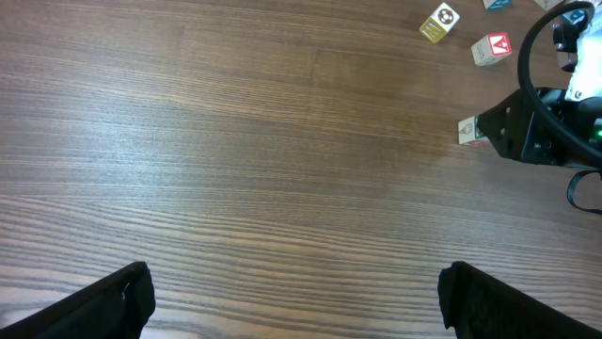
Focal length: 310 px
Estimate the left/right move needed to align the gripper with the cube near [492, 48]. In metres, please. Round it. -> About 0.25 metres right, I think.
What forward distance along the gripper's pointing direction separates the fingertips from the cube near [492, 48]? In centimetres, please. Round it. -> The cube near [492, 48]: 35 centimetres.
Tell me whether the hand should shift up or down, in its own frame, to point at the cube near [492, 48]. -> It's up in the gripper's frame.
